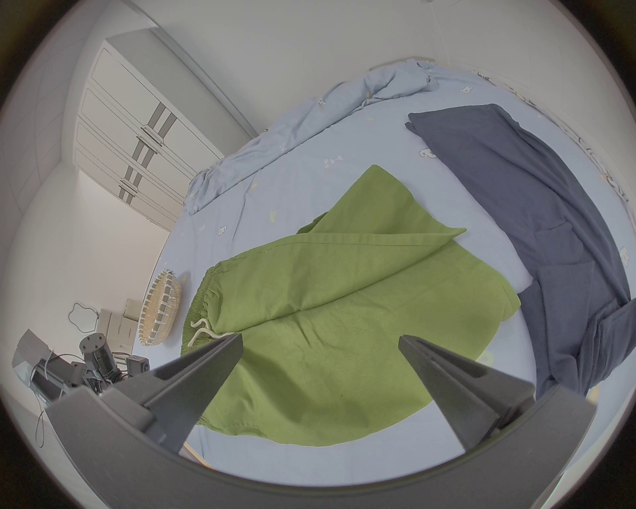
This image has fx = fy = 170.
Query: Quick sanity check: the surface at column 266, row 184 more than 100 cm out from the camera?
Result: No
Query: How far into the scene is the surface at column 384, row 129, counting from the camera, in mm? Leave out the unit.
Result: 366
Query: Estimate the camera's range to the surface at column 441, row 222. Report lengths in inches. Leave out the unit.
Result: 8.1
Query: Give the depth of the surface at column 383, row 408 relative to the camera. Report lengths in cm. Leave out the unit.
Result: 13.6
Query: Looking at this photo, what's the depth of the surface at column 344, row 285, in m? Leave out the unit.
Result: 0.216
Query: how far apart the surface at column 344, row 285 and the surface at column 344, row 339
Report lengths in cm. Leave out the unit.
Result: 6.7
